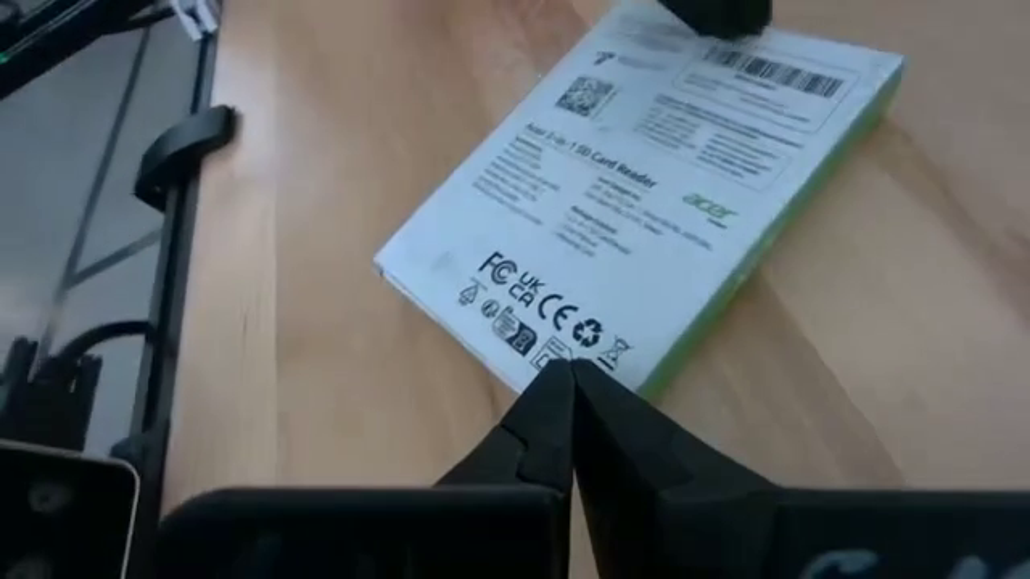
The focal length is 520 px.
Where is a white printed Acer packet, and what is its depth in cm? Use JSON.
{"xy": [576, 250], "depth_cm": 12.6}
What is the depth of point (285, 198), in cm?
18.5
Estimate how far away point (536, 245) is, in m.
0.130
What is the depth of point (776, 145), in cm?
11.9
